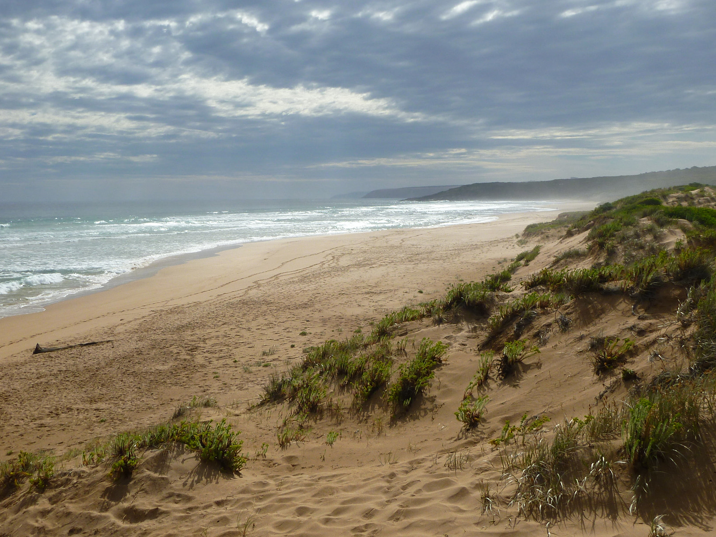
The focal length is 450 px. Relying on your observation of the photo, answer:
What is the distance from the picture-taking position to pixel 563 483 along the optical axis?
327 cm

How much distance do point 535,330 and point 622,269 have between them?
162cm

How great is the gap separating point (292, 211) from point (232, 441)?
67.9 meters

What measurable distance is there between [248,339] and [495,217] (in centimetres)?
4150

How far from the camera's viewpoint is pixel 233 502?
3.92m

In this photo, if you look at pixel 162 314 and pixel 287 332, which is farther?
pixel 162 314

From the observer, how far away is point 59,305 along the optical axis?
1316 centimetres

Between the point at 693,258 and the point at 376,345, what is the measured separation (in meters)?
4.44

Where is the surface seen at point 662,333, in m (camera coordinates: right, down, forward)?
(3.21, 0.69, 4.95)

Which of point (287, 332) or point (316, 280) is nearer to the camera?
point (287, 332)

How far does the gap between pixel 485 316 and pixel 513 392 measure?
8.47 feet

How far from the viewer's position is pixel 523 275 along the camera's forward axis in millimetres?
11409

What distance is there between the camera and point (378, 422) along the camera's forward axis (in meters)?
5.40

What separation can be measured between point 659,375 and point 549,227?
62.3ft

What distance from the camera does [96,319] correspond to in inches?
456

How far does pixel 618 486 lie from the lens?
3128 millimetres

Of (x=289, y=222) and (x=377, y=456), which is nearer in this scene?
(x=377, y=456)

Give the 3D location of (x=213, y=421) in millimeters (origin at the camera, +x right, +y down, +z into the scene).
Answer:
(-1818, 1915, 5493)

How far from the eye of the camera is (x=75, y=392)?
23.3 feet

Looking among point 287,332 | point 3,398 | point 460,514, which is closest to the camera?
point 460,514

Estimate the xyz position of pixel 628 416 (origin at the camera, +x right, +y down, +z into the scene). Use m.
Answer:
(2.02, 1.11, 3.51)

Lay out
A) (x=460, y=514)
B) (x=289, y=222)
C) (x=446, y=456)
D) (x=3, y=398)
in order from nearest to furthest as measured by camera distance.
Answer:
(x=460, y=514), (x=446, y=456), (x=3, y=398), (x=289, y=222)

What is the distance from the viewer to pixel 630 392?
13.8 ft
